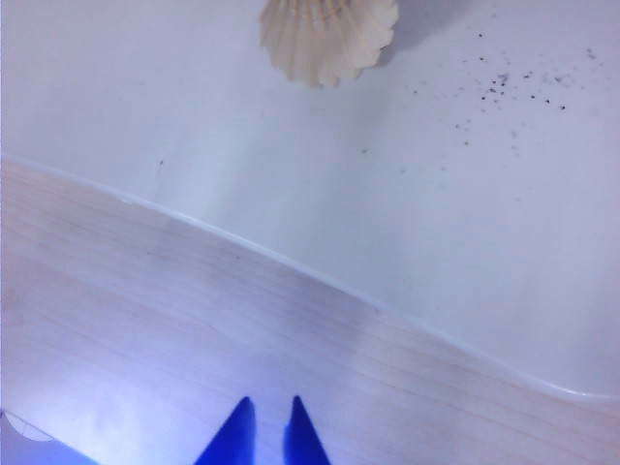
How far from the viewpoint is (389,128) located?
0.686ft

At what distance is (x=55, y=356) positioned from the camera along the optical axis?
29.1 centimetres

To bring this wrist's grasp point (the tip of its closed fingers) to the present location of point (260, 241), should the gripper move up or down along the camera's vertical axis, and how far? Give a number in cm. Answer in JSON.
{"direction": "up", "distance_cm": 3.2}

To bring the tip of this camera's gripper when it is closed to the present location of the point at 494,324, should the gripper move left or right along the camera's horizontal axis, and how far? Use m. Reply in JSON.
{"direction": "right", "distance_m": 0.080}

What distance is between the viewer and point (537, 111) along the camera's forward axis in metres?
0.193

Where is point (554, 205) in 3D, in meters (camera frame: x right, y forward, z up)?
(0.098, 0.182, 0.010)

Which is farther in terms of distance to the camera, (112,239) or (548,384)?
(112,239)

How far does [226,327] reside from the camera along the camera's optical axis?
0.266m

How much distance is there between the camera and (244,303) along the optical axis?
268mm

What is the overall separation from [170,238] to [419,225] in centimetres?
17.3

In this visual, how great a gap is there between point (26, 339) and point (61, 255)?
0.198 feet

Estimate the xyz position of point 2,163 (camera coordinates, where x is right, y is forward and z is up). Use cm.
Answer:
(-24.7, 34.8, 5.3)

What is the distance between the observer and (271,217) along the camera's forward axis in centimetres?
21.3

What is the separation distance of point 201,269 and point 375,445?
0.144 meters

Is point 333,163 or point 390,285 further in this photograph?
point 333,163

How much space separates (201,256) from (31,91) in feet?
0.485

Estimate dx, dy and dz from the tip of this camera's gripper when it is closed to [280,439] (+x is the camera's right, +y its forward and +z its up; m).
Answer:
(-0.010, 0.147, -0.077)

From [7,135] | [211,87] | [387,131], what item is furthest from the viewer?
[7,135]

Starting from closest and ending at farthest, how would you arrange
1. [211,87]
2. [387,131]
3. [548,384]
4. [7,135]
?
1. [548,384]
2. [387,131]
3. [211,87]
4. [7,135]

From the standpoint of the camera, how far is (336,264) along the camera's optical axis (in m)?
0.199

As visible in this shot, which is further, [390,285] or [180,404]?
[180,404]

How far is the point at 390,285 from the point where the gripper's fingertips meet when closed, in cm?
10.4

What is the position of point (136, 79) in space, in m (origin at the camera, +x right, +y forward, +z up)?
(-0.104, 0.258, 0.088)

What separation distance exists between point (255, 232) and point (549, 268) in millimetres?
129

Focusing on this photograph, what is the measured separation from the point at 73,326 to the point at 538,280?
27.8 centimetres

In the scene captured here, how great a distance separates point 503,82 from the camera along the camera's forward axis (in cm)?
20.1

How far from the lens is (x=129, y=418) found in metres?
0.268
